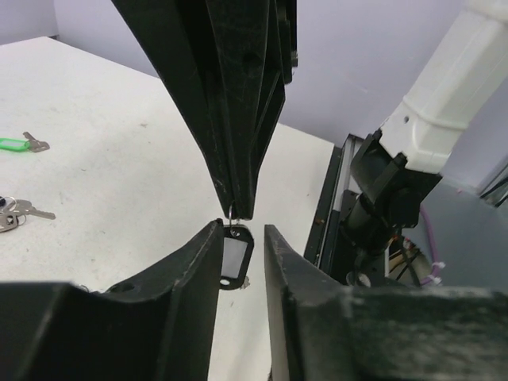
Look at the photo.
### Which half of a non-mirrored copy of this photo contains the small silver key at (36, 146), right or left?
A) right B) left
B) left

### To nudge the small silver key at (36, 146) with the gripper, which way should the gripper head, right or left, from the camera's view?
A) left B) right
A) left

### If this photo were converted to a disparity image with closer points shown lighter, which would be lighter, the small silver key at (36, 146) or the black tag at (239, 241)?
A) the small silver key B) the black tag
B) the black tag

